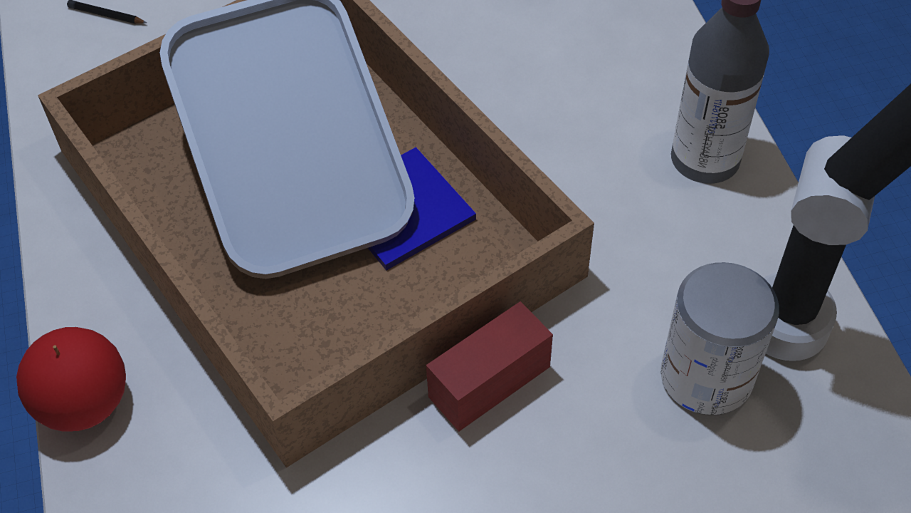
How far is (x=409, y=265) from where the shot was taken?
3.446ft

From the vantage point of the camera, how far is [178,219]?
108.3cm

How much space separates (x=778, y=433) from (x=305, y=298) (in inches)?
15.71

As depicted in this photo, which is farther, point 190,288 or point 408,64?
point 408,64

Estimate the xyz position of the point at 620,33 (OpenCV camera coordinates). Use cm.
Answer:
(16.3, -22.1, 121.5)

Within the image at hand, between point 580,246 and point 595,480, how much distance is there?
18.9cm

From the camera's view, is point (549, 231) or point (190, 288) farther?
point (549, 231)

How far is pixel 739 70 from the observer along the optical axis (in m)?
0.99

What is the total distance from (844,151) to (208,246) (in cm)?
53.6

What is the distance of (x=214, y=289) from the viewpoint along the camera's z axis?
3.409 feet

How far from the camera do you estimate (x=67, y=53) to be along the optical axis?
1.21 metres

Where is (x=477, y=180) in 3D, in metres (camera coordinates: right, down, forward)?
(0.020, -0.068, 1.104)

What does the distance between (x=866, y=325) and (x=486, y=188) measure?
1.127ft

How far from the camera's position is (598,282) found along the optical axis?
3.412ft

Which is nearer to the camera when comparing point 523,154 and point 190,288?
point 190,288

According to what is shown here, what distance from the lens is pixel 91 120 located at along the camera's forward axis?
1117 mm

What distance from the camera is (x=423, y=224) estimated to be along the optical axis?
3.494 feet
